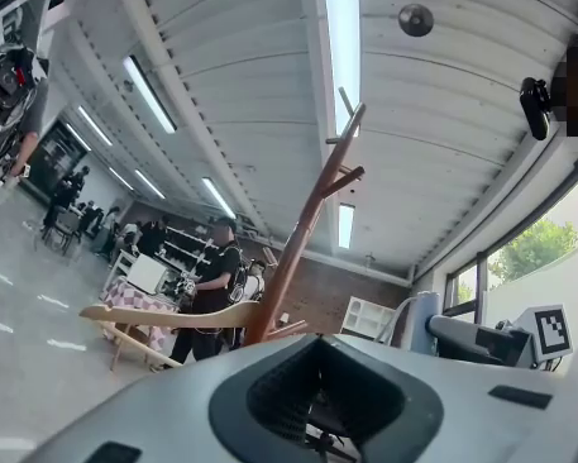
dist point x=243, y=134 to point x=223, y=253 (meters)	1.72
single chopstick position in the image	Not in this picture
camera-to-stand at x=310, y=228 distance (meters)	0.35
